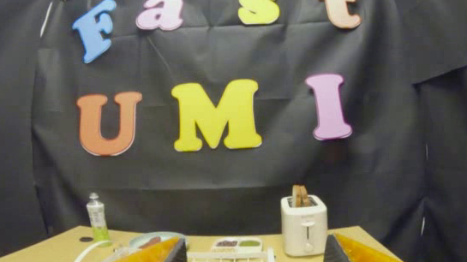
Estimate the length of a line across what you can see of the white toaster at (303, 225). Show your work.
Real size ~ 12.6 cm
Edge pixels: (282, 227), (327, 223)
Size in the image = sqrt((327 - 282)**2 + (227 - 223)**2) = 45 px
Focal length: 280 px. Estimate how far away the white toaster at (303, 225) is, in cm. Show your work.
Depth = focal length * real size / size in the image = 280 * 12.6 / 45 = 78.4 cm
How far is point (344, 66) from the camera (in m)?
1.115
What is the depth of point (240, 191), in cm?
105.1
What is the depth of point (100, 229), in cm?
73.0
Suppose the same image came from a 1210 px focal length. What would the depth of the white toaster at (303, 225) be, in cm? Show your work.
Depth = focal length * real size / size in the image = 1210 * 12.6 / 45 = 338.8 cm
